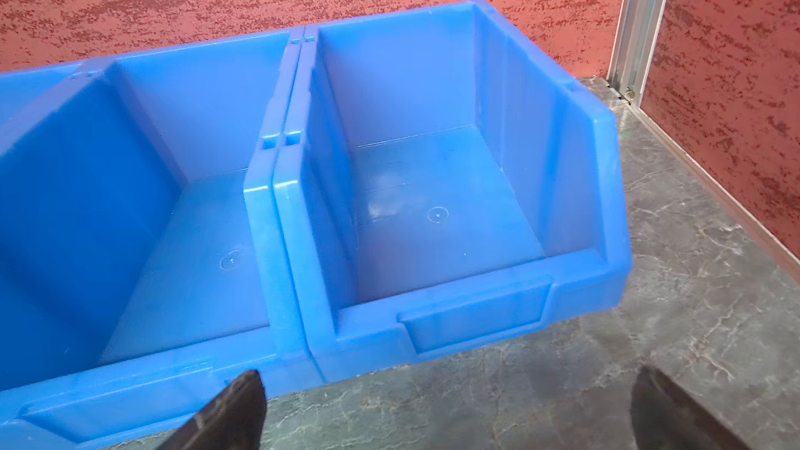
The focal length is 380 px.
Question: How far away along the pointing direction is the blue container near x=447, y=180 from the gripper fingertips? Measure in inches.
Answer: 8.9 inches

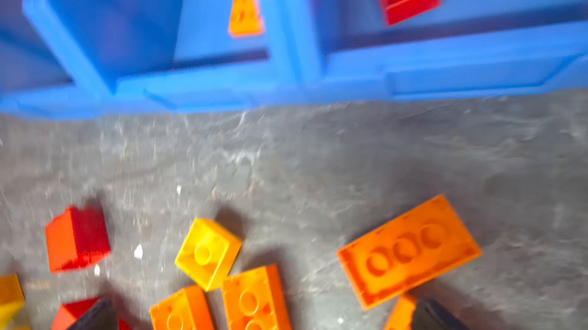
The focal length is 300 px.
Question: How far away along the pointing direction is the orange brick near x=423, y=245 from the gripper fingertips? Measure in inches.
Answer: 2.3 inches

